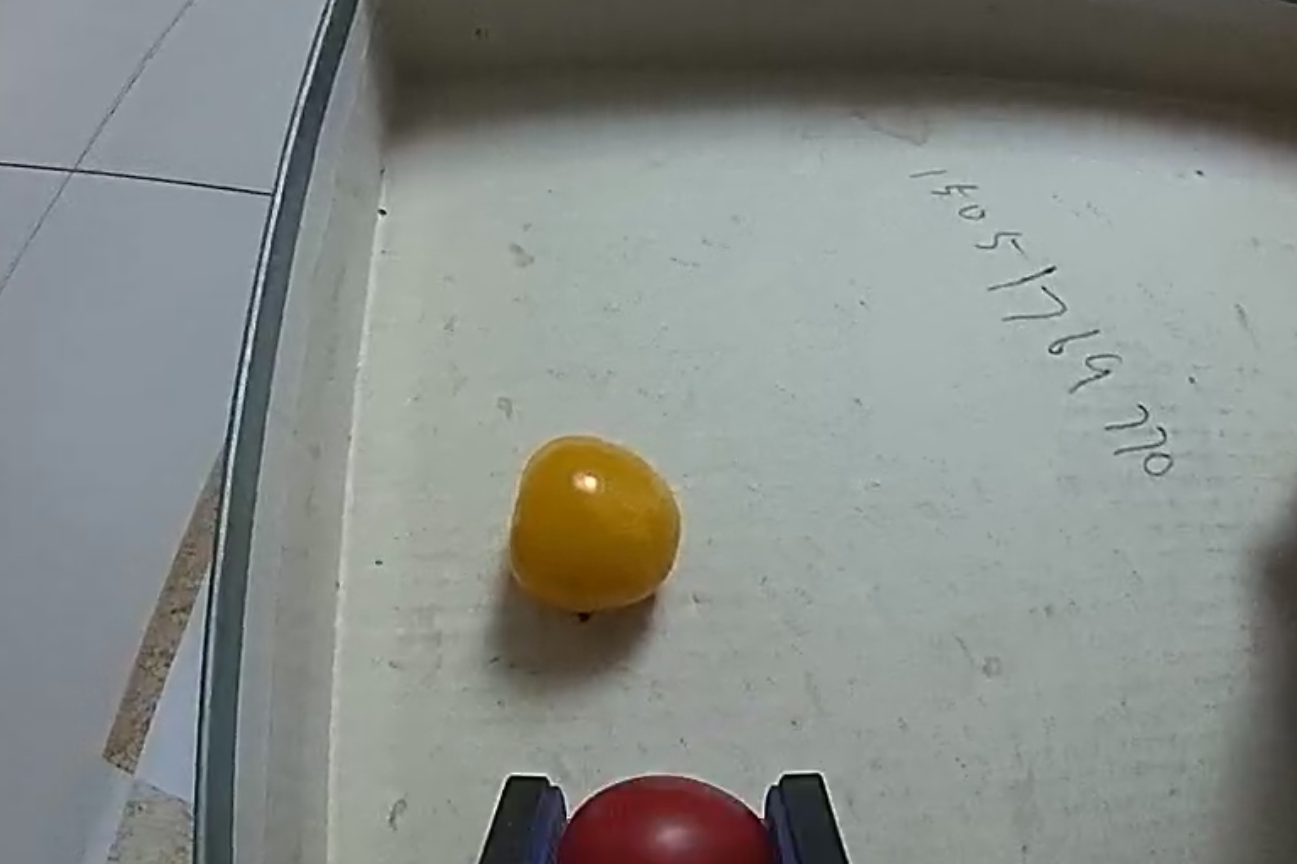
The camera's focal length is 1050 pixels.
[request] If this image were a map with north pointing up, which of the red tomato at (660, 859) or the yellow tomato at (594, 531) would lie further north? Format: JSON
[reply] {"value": "the yellow tomato"}
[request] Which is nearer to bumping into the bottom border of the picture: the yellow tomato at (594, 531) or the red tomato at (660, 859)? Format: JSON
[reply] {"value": "the red tomato"}
